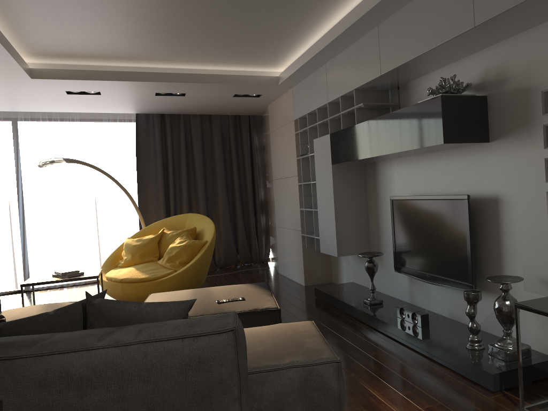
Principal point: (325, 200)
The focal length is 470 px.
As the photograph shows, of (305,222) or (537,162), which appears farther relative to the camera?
(305,222)

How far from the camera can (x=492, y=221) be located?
326cm

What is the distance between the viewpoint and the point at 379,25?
377cm

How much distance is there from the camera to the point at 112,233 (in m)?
7.28

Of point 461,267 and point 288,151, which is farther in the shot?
point 288,151

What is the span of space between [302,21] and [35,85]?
9.94ft

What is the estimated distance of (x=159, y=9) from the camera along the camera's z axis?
3674 millimetres

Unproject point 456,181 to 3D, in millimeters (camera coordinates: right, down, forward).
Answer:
(1000, -150, 3594)

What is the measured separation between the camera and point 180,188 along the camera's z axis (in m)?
7.43

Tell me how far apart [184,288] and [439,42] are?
3681 mm

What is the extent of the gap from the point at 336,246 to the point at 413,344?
1.66 meters

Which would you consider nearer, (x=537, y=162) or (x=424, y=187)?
(x=537, y=162)

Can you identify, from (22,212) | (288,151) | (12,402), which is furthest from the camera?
(22,212)

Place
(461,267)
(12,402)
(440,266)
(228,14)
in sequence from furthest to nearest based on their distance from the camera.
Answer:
(228,14)
(440,266)
(461,267)
(12,402)

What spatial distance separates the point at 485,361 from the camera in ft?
9.32

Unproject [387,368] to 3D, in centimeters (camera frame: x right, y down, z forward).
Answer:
(40, 111, 311)

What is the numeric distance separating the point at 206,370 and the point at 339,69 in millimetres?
3376

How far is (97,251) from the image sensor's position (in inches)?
282

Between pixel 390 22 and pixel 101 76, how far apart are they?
319 centimetres

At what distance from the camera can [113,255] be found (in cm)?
591

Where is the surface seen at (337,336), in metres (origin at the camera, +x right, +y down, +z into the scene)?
(0.10, 1.11, 3.84)

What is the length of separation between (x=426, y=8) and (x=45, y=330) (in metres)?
2.87

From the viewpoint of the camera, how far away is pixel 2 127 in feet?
21.7
